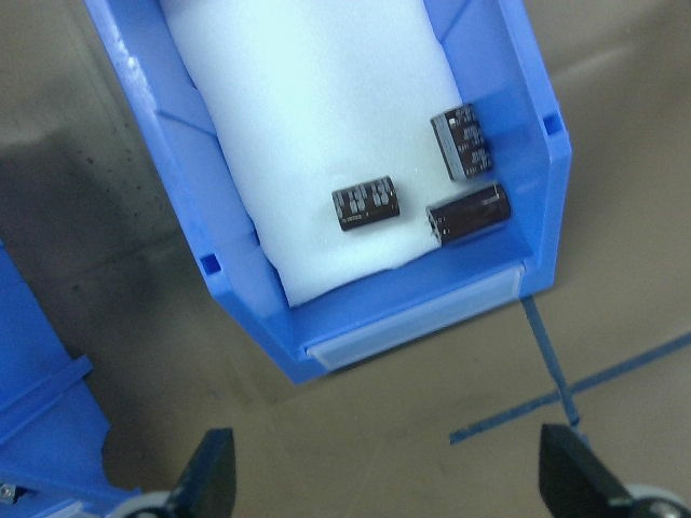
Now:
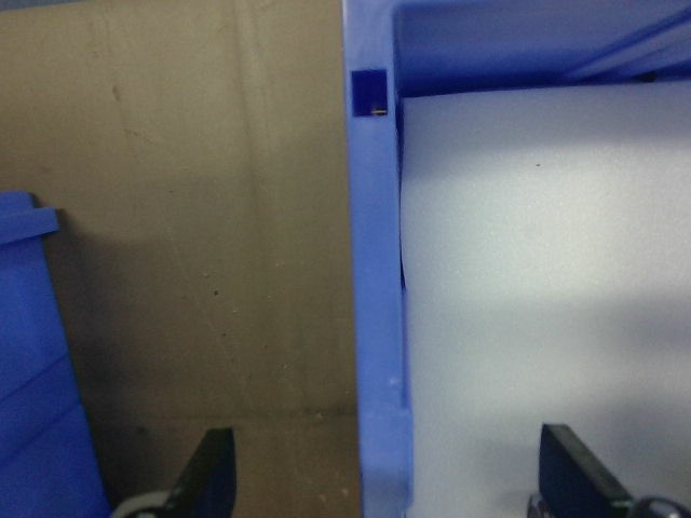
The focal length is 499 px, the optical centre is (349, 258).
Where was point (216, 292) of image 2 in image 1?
[92, 165]
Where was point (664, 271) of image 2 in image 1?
[348, 27]
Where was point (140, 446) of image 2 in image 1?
[80, 302]
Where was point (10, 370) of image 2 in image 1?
out of view
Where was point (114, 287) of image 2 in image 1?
[22, 188]
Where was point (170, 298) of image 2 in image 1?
[62, 180]
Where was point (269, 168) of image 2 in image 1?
[94, 65]
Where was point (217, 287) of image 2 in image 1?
[90, 160]
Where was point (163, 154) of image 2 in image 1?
[24, 82]
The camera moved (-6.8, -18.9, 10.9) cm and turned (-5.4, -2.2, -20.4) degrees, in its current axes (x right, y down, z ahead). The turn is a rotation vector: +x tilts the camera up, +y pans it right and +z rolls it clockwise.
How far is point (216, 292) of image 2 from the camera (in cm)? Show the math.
In image 1: (92, 165)
Lens distortion: small
Without the rotation = (92, 165) rotated by (5.4, 2.2, 20.4) degrees = (165, 36)
Disparity in y = 36 - 292 = -256 px
Pixels from centre = 36 - 258 = -222 px
Depth = (focal length * move down - pixels from centre * move ahead) / disparity = (499 * (-18.9) - (-222) * 10.9) / (-256) = (-9431.1 - (-2419.8)) / (-256) = -7011.3 / (-256) = 27.4 cm
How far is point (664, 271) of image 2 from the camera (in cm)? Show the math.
In image 1: (348, 27)
Lens distortion: small
Without the rotation = (348, 27) rotated by (5.4, 2.2, 20.4) degrees = (461, -14)
Disparity in y = -14 - 271 = -285 px
Pixels from centre = -14 - 258 = -272 px
Depth = (focal length * move down - pixels from centre * move ahead) / disparity = (499 * (-18.9) - (-272) * 10.9) / (-285) = (-9431.1 - (-2964.8)) / (-285) = -6466.3 / (-285) = 22.7 cm
